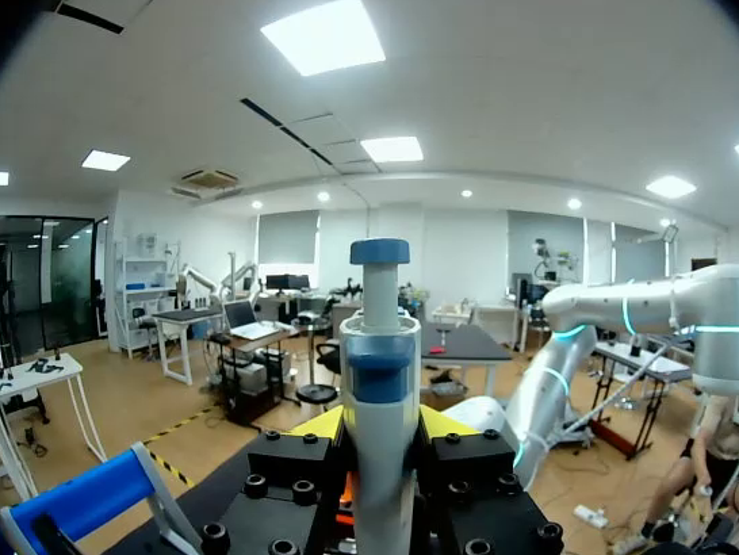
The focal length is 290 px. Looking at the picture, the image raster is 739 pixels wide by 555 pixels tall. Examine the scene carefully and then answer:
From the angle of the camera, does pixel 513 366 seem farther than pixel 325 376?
Yes

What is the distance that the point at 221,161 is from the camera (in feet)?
10.150

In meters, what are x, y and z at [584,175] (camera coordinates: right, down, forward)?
(2.650, -1.352, 2.699)

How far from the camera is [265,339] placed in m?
2.095

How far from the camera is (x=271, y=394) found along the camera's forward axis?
100.33 inches

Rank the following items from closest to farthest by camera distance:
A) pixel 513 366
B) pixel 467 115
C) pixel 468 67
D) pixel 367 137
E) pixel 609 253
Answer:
pixel 468 67, pixel 467 115, pixel 367 137, pixel 513 366, pixel 609 253

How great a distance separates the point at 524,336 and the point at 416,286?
215.1cm

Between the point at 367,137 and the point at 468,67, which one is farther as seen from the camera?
the point at 367,137

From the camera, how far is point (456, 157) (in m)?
3.093

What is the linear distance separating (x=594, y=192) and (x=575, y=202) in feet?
2.054

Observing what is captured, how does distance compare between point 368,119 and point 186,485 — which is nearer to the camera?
point 186,485

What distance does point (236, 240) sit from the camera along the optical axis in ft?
19.039

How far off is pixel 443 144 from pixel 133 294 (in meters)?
4.834

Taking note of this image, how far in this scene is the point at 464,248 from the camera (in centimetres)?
504.7

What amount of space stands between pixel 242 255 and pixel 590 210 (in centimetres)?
697.9

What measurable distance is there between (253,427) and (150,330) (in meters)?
2.876

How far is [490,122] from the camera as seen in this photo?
2.144m

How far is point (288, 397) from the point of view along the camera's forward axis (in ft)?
8.291

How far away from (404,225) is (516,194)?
215.4cm

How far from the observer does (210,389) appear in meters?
2.564

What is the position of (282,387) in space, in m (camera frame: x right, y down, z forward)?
(-0.856, 1.056, 2.556)

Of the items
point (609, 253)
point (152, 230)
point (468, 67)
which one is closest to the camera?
point (468, 67)

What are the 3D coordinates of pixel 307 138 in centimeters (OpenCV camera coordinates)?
(-65.1, -147.1, 273.9)
